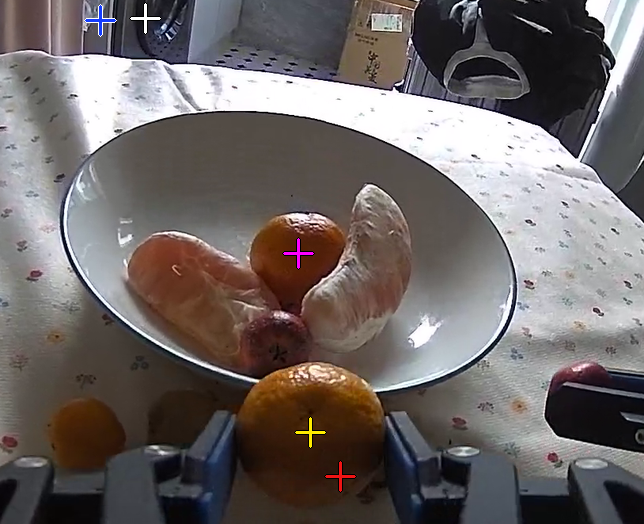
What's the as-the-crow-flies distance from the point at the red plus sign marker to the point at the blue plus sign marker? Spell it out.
one hundred sixty-two centimetres
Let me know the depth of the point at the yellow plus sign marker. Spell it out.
twelve centimetres
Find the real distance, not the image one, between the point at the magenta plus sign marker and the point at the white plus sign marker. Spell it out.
one hundred sixty-six centimetres
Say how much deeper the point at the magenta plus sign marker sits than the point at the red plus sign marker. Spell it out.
twelve centimetres
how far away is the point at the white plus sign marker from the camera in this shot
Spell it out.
one hundred sixty-three centimetres
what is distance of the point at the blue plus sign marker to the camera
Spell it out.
one hundred forty-four centimetres
